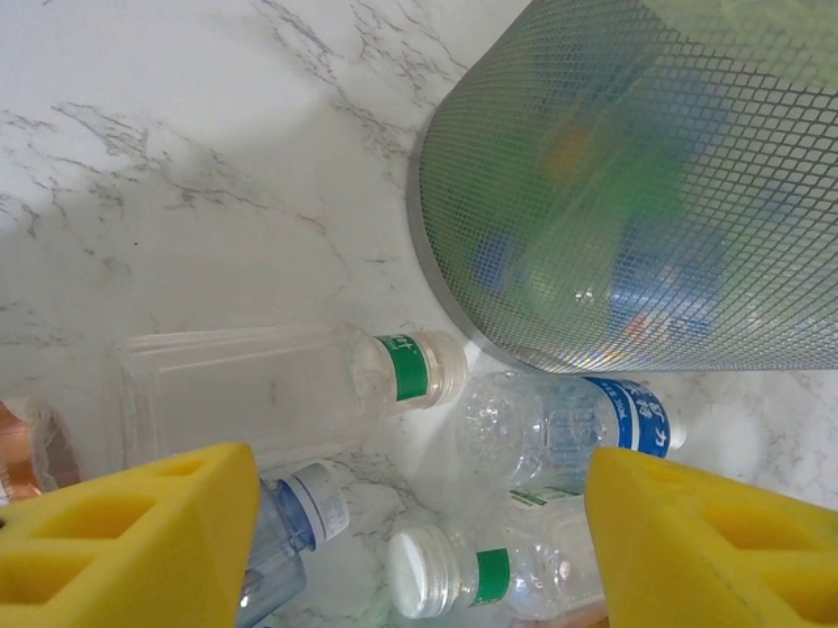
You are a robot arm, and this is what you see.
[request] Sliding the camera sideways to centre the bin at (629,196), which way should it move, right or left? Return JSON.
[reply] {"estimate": "right"}
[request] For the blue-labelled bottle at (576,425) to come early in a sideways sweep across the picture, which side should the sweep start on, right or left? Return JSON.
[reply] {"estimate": "right"}
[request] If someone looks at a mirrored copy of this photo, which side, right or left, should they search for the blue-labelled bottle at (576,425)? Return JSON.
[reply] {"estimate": "left"}
